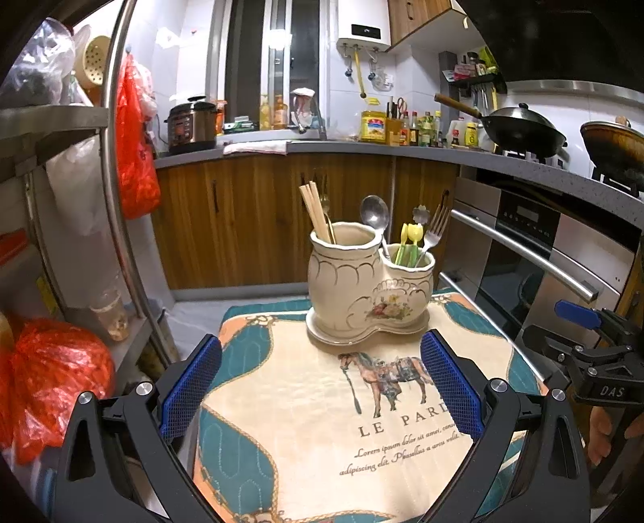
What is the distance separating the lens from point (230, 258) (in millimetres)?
1167

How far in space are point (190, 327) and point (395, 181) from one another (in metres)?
1.22

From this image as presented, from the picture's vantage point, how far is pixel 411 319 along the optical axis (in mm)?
320

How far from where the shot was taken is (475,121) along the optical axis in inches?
40.24

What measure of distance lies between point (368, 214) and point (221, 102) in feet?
5.39

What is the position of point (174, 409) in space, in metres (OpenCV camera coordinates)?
(-0.049, 0.048, 0.061)

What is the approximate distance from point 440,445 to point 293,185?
1.06m

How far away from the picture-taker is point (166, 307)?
3.714 ft

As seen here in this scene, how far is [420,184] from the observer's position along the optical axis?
2.873 ft

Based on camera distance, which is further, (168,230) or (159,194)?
(168,230)

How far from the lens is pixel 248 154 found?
96.1 cm

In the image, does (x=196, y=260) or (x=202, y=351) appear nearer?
(x=202, y=351)

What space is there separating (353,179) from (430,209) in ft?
1.32

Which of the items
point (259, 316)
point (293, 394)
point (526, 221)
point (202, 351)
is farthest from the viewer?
point (526, 221)

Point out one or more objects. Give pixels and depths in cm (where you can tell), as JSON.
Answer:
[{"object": "cream ceramic double utensil holder", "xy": [368, 288], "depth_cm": 28.0}, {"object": "steel spoon", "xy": [375, 215], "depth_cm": 32.7}, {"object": "fork", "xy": [436, 225], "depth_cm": 33.7}, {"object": "crowded counter", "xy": [322, 145], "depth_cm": 97.6}, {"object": "horse-print mat", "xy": [322, 422], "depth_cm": 22.4}, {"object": "metal rack", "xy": [110, 181]}]

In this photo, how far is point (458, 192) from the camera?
0.66 m

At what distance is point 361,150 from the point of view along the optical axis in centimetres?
101.1

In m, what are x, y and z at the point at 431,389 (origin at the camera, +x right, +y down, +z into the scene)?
(0.132, 0.150, 0.254)
